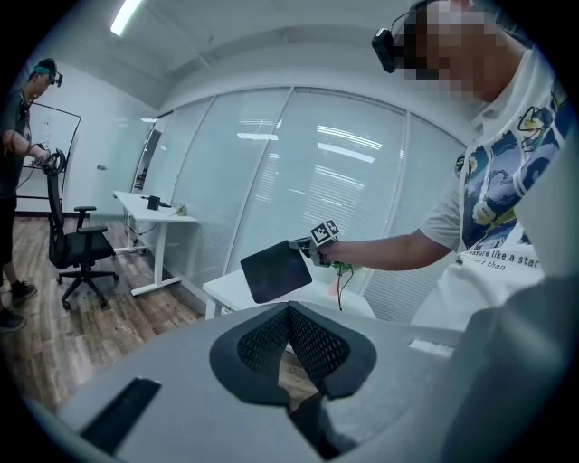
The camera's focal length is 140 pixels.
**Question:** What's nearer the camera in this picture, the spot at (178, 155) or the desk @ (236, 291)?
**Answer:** desk @ (236, 291)

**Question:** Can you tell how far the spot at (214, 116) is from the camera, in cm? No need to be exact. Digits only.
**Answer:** 126

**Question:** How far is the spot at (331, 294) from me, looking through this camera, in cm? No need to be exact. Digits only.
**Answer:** 81

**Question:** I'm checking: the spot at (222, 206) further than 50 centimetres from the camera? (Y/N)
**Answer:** Y

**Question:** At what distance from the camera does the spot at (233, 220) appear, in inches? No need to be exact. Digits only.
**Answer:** 46

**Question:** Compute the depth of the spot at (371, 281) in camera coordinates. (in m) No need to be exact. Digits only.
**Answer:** 0.90

